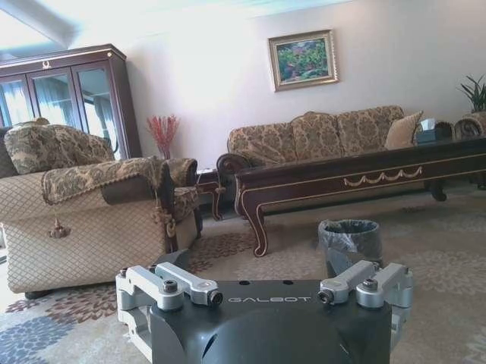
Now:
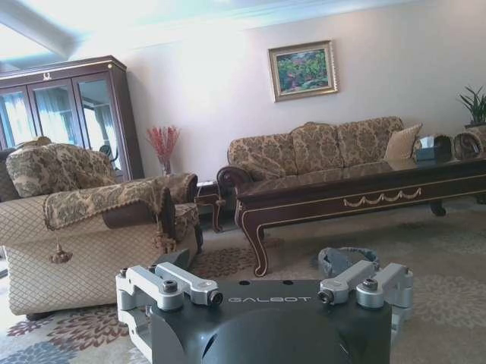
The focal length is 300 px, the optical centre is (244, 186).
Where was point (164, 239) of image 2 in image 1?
[163, 214]
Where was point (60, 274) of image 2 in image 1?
[58, 251]
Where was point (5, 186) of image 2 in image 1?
[3, 163]
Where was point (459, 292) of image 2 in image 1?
[460, 264]
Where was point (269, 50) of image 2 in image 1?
[268, 39]
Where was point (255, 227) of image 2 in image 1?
[255, 207]
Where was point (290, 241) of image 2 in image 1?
[290, 226]
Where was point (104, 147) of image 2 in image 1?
[104, 136]
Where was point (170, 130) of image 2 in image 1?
[170, 119]
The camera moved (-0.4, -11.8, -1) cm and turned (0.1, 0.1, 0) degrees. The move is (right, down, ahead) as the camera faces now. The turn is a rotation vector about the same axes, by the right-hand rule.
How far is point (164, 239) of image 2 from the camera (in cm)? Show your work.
Match in image 1: (163, 214)
Lens distortion: small
Corrected for the turn = (163, 214) rotated by (-0.1, -0.1, 0) degrees = (162, 215)
Shift in y = 215 - 239 = -24 px
Pixels from centre = 215 - 186 = 29 px
Depth = (focal length * move down - pixels from centre * move ahead) / shift = (300 * (-11.8) - 29 * (-1)) / (-24) = (-3540 - (-29)) / (-24) = -3511 / (-24) = 146.3 cm
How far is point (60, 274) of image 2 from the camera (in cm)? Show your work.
Match in image 1: (58, 251)
Lens distortion: small
Corrected for the turn = (58, 251) rotated by (-0.1, -0.1, 0) degrees = (57, 252)
Shift in y = 252 - 274 = -22 px
Pixels from centre = 252 - 186 = 66 px
Depth = (focal length * move down - pixels from centre * move ahead) / shift = (300 * (-11.8) - 66 * (-1)) / (-22) = (-3540 - (-66)) / (-22) = -3474 / (-22) = 157.9 cm
